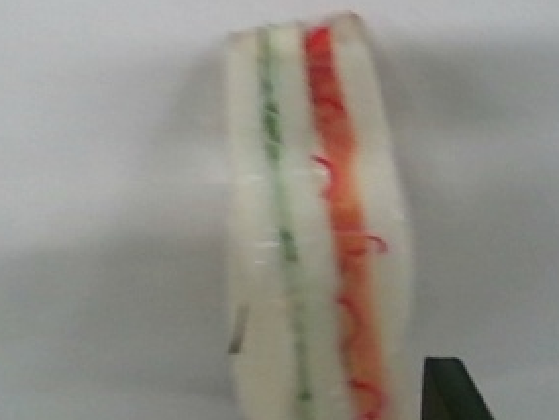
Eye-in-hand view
How much distance separates the camera from pixel (77, 134) (centimetres)?
=> 27.7
How far back from pixel (312, 99) is pixel (459, 140) along the optical axis (centimetres)?
=> 4.2
Estimate the distance from the camera to pixel (446, 142). (Unit: centimetres)
=> 28.3
I want to know how far pixel (85, 122) is from the camera. (Unit: centimetres)
=> 27.6
